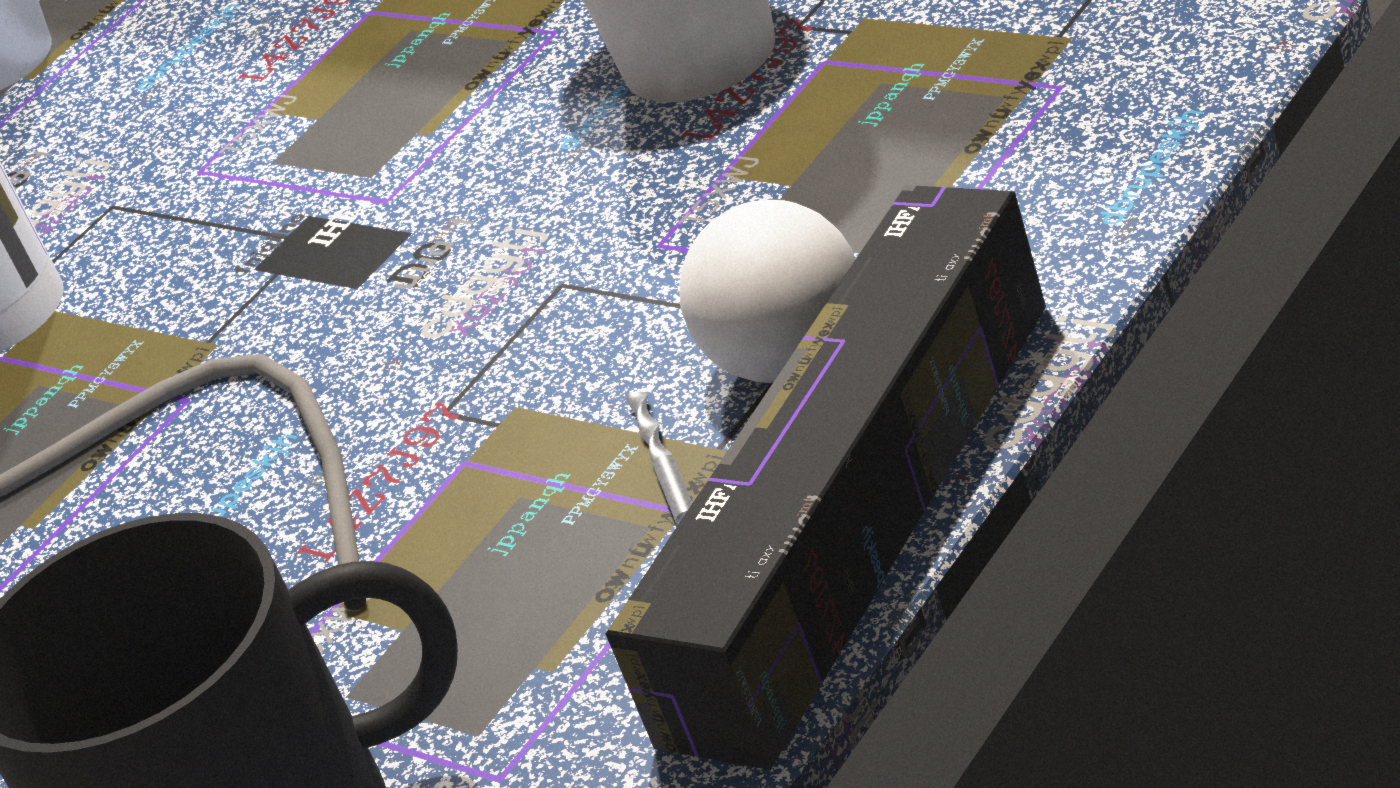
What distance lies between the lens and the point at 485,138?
42.71 inches

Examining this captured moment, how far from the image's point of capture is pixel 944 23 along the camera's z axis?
1055 mm

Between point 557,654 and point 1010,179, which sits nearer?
point 557,654

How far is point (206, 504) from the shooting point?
3.131 feet

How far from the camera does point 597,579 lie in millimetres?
867

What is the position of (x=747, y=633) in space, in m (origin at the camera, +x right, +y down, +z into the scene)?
(0.012, 0.063, 0.766)

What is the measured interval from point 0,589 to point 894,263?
1.034 feet

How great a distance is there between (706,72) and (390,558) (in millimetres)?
247

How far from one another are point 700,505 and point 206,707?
0.149 meters

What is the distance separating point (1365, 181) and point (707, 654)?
271 millimetres

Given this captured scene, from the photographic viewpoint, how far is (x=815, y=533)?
79.2 centimetres

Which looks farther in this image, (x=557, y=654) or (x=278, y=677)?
(x=557, y=654)

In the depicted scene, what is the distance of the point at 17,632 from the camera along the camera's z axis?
798mm

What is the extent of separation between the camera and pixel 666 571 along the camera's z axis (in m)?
0.787

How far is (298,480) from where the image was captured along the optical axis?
0.950 metres

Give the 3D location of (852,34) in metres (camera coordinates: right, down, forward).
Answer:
(0.056, -0.132, 1.067)

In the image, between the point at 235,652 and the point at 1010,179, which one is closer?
the point at 235,652
